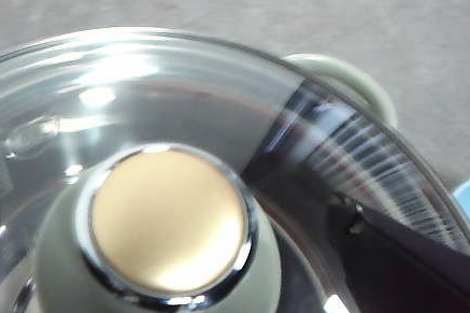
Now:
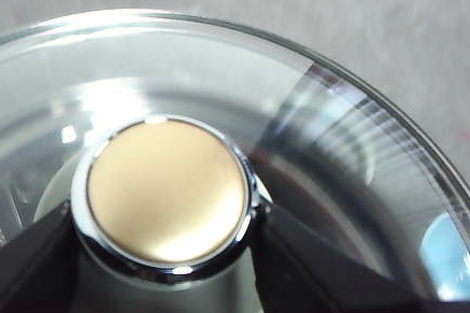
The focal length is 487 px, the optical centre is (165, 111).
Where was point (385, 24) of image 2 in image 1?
out of view
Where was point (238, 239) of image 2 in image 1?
moved
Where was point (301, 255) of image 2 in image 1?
on the gripper
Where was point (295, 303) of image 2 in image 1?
on the gripper
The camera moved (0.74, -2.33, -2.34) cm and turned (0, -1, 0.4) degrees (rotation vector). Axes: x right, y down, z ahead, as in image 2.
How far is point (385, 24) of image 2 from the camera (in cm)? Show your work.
Same point in image 1: out of view, so can't triangulate
Estimated depth ≈ 50.1 cm
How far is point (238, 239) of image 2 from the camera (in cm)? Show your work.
Same point in image 1: it moved, so can't triangulate
Estimated depth ≈ 10.0 cm
